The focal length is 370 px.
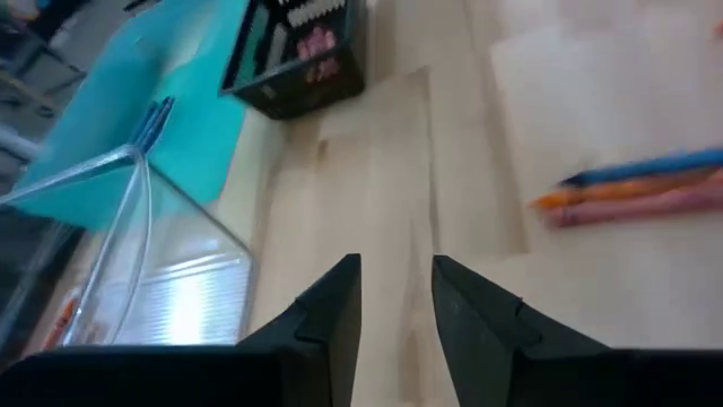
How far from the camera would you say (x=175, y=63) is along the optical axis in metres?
0.466

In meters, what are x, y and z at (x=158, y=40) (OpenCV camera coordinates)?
(-0.256, -0.207, 0.450)

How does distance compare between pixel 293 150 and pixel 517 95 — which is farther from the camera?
pixel 293 150

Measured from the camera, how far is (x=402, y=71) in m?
0.277

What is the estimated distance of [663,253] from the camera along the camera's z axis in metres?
0.150

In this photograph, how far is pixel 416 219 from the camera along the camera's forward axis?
0.209 metres

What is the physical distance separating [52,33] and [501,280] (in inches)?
226.53

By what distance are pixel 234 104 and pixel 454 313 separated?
1.017 ft

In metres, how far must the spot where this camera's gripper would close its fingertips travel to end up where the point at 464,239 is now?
0.092

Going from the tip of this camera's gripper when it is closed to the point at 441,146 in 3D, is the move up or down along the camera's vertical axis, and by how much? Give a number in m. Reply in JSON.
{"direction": "up", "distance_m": 0.056}

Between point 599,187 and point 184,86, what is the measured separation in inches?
17.07

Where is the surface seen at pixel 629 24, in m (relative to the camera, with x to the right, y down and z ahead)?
(0.155, -0.107, 0.212)

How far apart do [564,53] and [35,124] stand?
435.6cm

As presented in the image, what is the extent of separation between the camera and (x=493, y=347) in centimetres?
6.7

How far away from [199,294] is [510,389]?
23.8 centimetres

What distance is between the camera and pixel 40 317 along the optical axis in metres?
0.321

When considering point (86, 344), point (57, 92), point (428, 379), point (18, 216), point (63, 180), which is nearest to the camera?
point (428, 379)

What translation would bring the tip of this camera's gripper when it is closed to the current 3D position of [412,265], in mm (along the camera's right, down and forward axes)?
(16, 12, 87)

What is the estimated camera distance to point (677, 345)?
0.135 meters

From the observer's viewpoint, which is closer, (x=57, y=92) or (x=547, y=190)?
(x=547, y=190)

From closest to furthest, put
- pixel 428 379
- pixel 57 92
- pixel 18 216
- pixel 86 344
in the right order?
pixel 428 379 < pixel 86 344 < pixel 18 216 < pixel 57 92

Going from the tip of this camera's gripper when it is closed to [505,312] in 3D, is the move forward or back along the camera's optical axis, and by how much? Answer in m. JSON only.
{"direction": "back", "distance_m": 0.039}

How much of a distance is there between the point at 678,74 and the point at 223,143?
0.313 m

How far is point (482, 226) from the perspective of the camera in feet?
0.623

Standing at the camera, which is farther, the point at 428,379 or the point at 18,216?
the point at 18,216

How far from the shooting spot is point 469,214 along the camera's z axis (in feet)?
0.646

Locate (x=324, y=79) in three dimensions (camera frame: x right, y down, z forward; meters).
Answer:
(-0.029, -0.092, 0.266)
